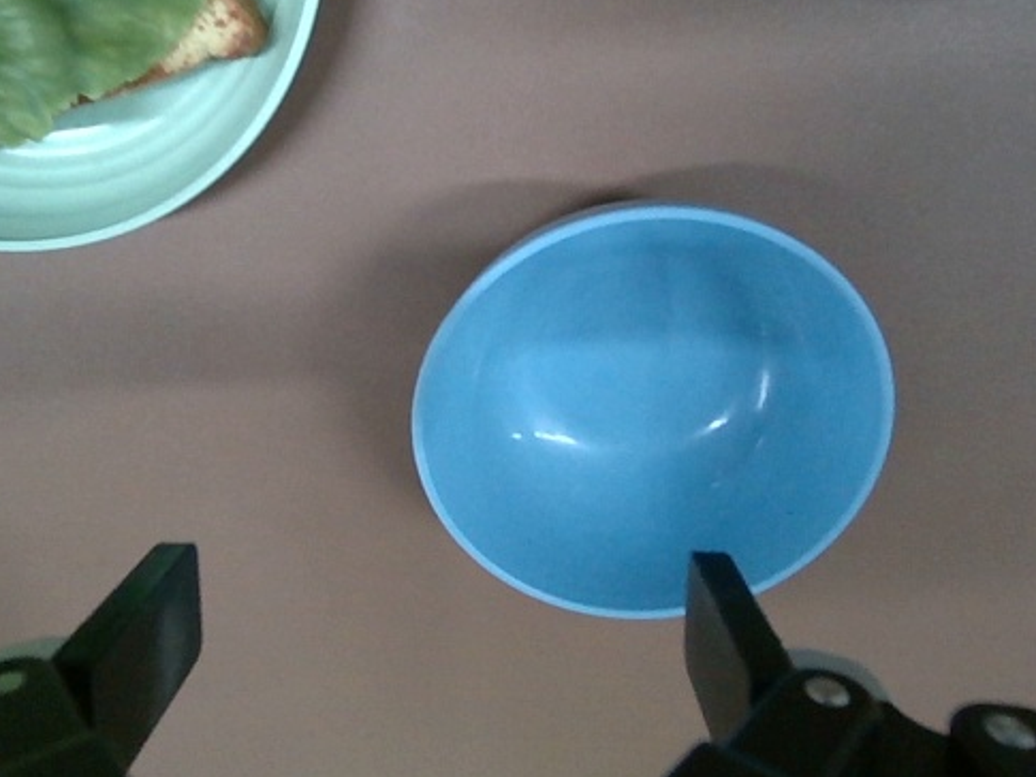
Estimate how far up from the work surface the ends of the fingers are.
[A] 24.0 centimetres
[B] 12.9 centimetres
[B] 12.9 centimetres
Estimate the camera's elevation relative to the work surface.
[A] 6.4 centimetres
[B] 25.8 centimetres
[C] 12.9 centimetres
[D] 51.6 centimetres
[B] 25.8 centimetres
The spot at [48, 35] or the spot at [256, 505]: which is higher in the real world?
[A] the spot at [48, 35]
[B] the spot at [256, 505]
[A] the spot at [48, 35]
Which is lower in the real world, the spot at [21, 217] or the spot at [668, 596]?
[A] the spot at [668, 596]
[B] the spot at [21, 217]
[B] the spot at [21, 217]
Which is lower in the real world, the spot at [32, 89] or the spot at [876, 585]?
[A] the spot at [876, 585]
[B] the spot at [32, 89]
[A] the spot at [876, 585]
